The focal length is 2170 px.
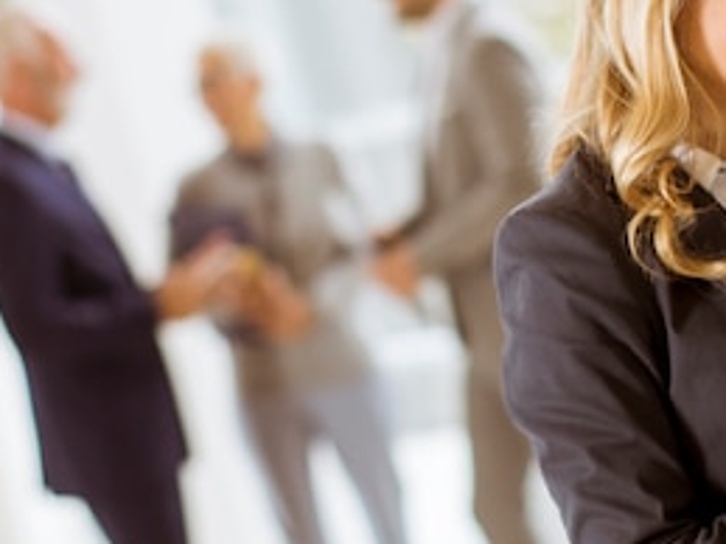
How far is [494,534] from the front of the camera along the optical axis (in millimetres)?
4733

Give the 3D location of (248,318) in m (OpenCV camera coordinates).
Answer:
(-0.27, 0.11, 5.09)

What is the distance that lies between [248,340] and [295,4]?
1.27 metres

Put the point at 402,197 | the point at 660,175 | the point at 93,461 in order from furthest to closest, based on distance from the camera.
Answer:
the point at 402,197, the point at 93,461, the point at 660,175

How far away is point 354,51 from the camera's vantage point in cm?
593

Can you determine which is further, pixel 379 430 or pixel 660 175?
pixel 379 430

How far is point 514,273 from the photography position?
5.95 ft

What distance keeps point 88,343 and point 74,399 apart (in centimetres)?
13

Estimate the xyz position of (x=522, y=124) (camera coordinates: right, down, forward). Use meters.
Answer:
(0.34, -0.32, 4.67)

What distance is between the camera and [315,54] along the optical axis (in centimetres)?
602

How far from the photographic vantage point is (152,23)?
246 inches

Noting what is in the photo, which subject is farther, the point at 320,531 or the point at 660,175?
the point at 320,531

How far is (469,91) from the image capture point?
4.68 m

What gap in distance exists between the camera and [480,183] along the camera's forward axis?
472cm

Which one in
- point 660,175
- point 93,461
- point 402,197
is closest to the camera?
point 660,175

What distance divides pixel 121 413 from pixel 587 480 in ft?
9.85

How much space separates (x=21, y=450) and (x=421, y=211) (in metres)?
2.40

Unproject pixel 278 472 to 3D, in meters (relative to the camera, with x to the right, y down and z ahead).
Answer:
(-0.20, 0.47, 5.11)

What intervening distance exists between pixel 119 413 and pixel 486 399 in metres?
0.79

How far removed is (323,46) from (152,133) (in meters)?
0.64

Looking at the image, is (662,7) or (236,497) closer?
(662,7)

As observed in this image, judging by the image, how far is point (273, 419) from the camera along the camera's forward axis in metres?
5.12

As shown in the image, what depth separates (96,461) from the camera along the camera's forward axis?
4.65 m
